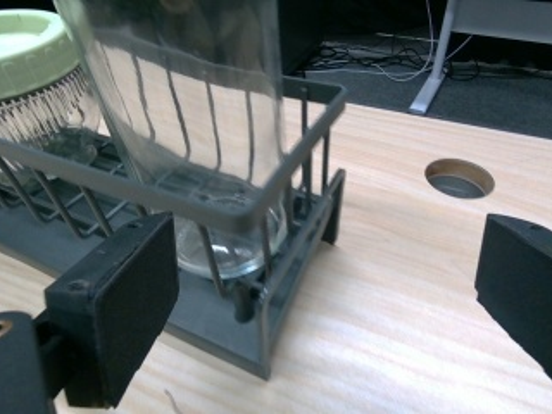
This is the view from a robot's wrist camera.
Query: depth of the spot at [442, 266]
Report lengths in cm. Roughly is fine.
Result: 22
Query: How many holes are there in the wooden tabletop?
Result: There is one hole in the tabletop.
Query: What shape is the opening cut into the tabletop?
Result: Round
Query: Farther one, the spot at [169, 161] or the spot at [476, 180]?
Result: spot at [476, 180]
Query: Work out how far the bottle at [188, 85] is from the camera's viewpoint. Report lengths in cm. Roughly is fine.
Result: 11
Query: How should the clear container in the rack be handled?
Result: Grip it gently and lift it straight up.
